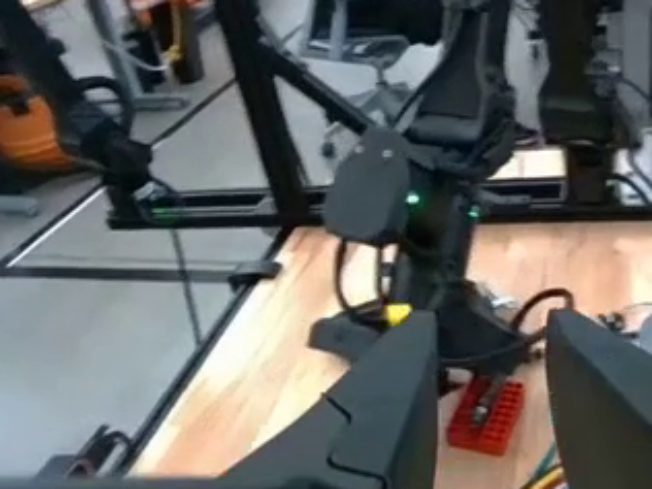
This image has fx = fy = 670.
<question>the depth at point x=5, y=201?
[A] 1277 centimeters [B] 636 centimeters [C] 317 centimeters</question>
<answer>[C] 317 centimeters</answer>
<question>Depth to point x=496, y=164, please.
[A] 33 centimeters [B] 47 centimeters [C] 24 centimeters [D] 17 centimeters</question>
<answer>[B] 47 centimeters</answer>
<question>From the viewpoint of this shot, is point x=58, y=209 under 100 centimeters away?
[A] Yes [B] No</question>
<answer>[B] No</answer>
<question>point x=157, y=211 vs point x=438, y=291, which is further away
[A] point x=157, y=211 [B] point x=438, y=291</question>
<answer>[A] point x=157, y=211</answer>
